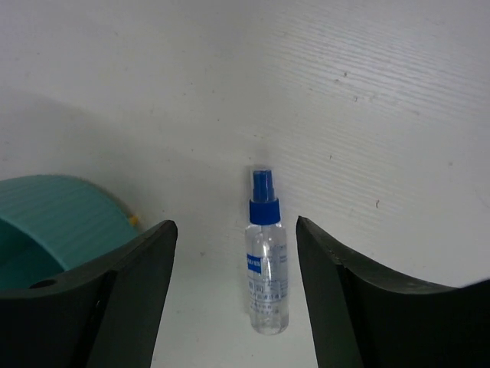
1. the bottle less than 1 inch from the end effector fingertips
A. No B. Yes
A
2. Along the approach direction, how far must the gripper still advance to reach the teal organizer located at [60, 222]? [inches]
0.6 inches
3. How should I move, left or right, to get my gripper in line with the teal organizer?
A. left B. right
A
